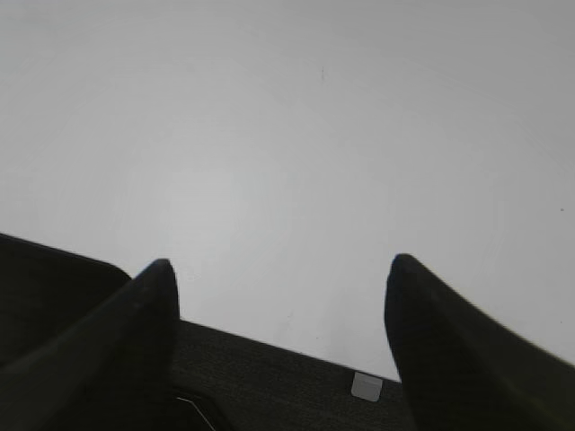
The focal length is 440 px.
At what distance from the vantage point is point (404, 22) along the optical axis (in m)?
0.420

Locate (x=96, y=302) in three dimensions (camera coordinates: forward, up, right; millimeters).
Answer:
(308, -72, -134)

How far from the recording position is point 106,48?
0.401 meters

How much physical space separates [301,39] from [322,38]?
19 millimetres

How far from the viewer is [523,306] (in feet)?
1.034

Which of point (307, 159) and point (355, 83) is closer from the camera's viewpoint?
point (307, 159)

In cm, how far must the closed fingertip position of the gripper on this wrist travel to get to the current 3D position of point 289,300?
19.8

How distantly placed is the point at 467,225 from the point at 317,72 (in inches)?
7.19

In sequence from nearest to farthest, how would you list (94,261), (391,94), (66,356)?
(66,356) < (94,261) < (391,94)

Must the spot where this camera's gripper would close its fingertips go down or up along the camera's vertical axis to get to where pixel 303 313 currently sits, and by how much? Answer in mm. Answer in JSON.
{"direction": "down", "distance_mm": 55}

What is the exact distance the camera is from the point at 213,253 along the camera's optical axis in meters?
0.326

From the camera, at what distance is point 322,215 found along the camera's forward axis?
340 millimetres

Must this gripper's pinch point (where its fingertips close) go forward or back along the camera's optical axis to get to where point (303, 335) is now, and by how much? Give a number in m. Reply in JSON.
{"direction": "forward", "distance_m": 0.184}

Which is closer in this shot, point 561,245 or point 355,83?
point 561,245

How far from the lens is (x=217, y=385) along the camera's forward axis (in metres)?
0.908

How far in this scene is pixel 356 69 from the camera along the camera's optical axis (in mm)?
397

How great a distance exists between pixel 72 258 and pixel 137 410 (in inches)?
10.41

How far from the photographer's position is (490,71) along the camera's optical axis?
398 mm

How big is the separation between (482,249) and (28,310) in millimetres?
327

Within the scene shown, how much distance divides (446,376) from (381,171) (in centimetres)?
28.0

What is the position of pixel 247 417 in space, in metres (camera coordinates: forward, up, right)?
(0.890, -0.437, -0.084)

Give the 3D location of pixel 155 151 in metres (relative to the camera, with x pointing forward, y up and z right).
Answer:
(0.360, 0.039, -0.109)

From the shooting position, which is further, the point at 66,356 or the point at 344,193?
the point at 344,193

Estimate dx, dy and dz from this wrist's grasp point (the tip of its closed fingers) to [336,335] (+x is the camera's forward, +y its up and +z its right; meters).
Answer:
(0.184, -0.069, 0.034)

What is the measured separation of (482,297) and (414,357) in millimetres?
243

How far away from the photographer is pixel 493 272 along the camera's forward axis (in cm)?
32.4

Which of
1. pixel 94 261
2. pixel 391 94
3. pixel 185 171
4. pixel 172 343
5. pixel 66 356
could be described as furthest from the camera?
pixel 391 94
